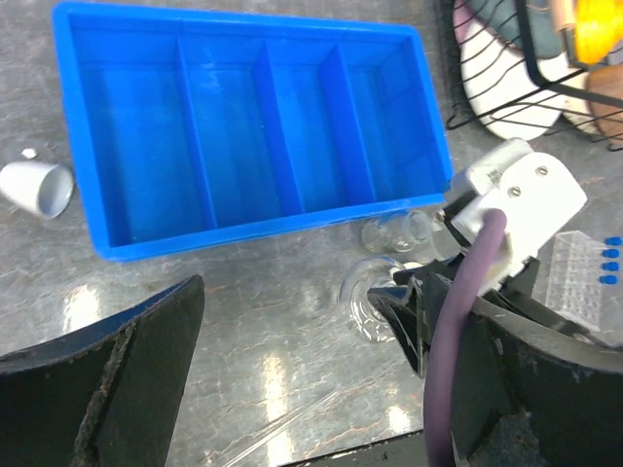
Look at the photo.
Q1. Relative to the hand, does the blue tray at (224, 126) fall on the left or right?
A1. The blue tray at (224, 126)? left.

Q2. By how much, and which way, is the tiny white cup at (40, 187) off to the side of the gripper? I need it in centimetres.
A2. Maybe 22.9 cm to the left.

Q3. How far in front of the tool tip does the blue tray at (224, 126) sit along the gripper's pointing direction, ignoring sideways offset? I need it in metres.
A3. 0.262 m in the pointing direction.

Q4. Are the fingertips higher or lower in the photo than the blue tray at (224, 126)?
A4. The fingertips are lower in the photo.

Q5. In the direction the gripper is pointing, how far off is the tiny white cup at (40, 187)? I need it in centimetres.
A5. Approx. 15.2 cm.

